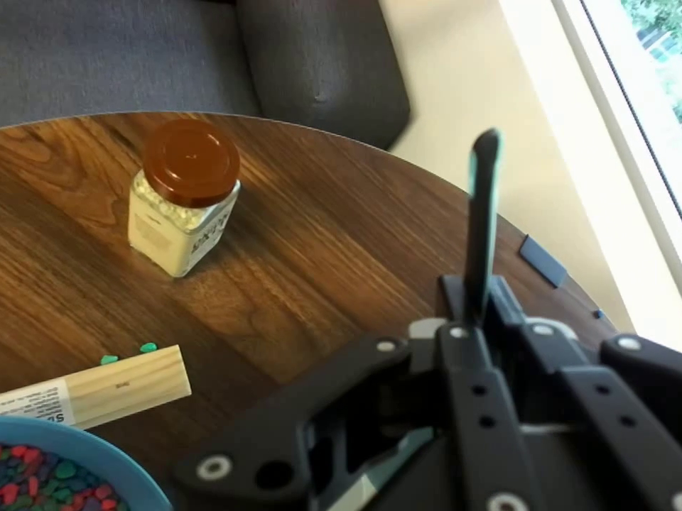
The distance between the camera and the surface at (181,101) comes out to 113.1 cm.
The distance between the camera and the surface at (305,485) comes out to 8.7 cm.
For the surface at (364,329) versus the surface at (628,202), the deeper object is the surface at (628,202).
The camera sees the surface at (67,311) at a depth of 30.9 cm.
